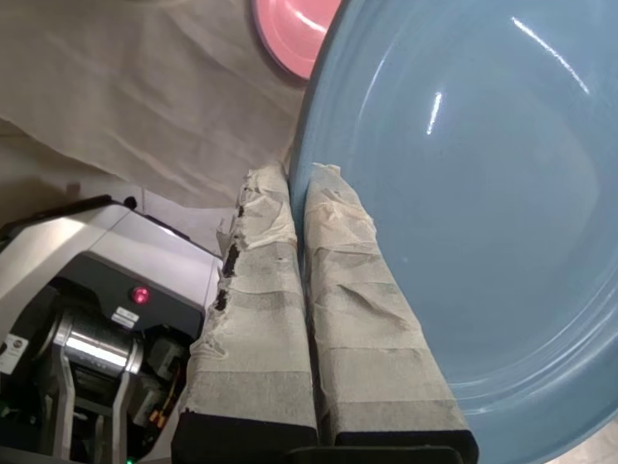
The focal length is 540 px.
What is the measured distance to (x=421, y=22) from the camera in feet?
0.482

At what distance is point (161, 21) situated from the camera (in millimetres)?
597

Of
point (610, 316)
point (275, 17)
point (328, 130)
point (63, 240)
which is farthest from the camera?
point (63, 240)

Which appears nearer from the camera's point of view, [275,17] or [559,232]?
[559,232]

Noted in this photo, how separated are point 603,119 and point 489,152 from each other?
46mm

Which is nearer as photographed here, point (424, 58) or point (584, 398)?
point (424, 58)

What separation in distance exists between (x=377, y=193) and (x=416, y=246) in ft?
0.078

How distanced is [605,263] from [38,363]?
898mm

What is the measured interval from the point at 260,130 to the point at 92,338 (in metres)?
0.471

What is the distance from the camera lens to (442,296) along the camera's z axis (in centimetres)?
18.1

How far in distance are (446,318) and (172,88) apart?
1.931 feet

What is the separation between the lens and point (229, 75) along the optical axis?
2.208 feet

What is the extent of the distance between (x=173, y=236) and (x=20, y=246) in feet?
0.809

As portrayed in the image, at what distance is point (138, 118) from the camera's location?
725mm

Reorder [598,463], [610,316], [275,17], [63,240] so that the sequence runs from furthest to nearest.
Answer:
[598,463], [63,240], [275,17], [610,316]

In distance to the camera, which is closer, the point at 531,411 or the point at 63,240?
the point at 531,411

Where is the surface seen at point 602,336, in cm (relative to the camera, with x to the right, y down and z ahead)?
(10.5, 3.7, 20.6)

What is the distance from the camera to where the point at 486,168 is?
0.175 meters

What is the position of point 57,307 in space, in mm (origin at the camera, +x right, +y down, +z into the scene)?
(-423, 127, 870)

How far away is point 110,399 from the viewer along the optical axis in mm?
882

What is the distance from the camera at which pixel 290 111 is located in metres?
0.718

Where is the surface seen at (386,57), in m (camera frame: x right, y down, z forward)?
(0.020, -0.047, 0.146)

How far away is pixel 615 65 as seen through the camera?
0.603ft
